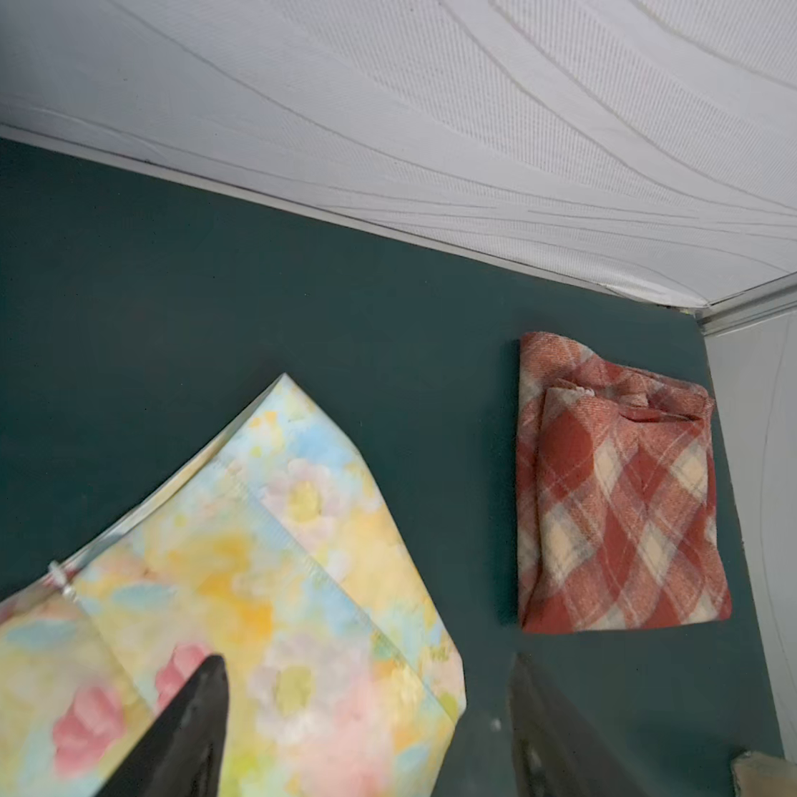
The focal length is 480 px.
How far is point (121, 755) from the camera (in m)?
0.23
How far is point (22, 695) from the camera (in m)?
0.22
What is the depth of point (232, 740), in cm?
25.5
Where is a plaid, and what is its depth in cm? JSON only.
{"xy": [619, 564], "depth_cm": 36.4}
